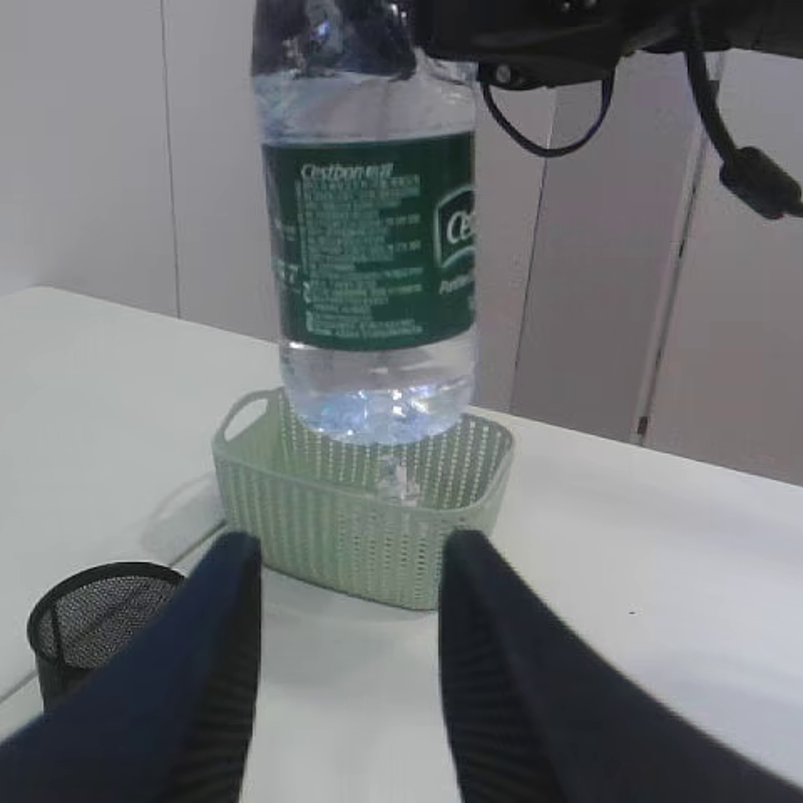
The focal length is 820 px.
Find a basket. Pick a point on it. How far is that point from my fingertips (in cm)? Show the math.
Where the fingertips would meet: at (352, 590), depth ≈ 12.0 cm
Basket: at (298, 489), depth ≈ 55.0 cm
Ahead = object depth - fingertip depth = 55.0 - 12.0 = 43.0 cm
Right of the fingertips ≈ -2.8 cm
Down from the fingertips ≈ 4.6 cm
Distance = √(ahead² + right² + down²) = √(43.0² + (-2.8)² + 4.6²) = 43.3 cm
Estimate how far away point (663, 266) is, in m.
1.67
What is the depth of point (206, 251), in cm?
148.1
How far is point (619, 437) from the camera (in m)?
1.84
